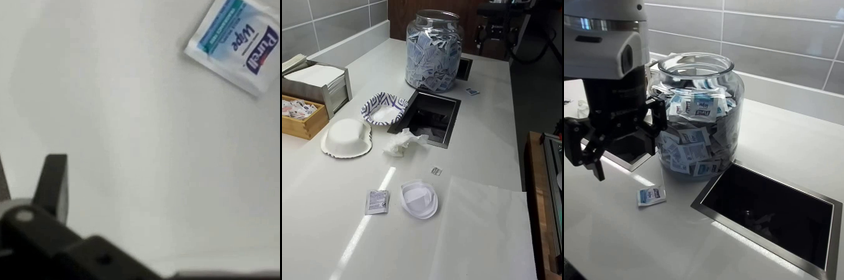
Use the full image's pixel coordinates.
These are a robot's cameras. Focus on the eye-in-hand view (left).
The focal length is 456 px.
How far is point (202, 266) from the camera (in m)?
0.340
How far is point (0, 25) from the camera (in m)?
0.296
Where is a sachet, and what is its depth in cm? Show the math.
Location: (244, 40)
Edges: (222, 78), (268, 5)
Size in pixels = sqrt((268 - 222)^2 + (78 - 5)^2) = 86 px
Actual size ≈ 5.1 cm
Distance = focal length * actual size / size in pixels = 456 * 5.1 / 86 = 27.0 cm
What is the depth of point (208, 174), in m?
0.313
